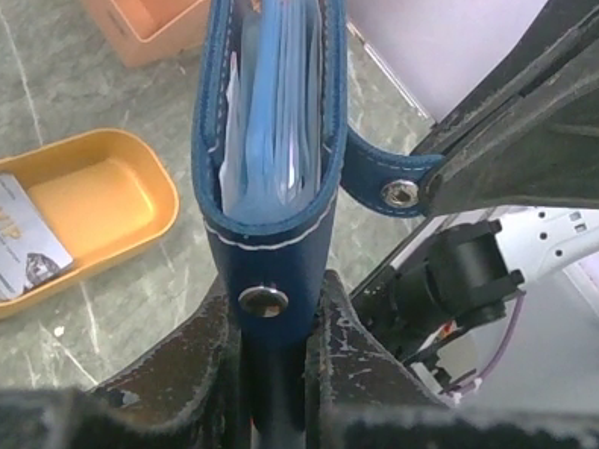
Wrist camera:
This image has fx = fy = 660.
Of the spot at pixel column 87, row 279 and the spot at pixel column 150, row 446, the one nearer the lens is the spot at pixel column 150, row 446.
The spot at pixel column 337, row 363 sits nine centimetres from the camera.
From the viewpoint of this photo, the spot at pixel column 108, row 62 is sixty-two centimetres away.
